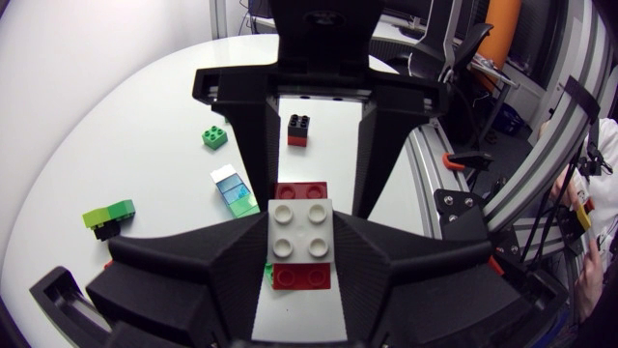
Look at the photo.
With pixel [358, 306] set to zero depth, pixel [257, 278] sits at 2.3 cm.
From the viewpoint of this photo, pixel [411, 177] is 32.0 cm away.
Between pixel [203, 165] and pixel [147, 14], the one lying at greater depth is pixel [147, 14].
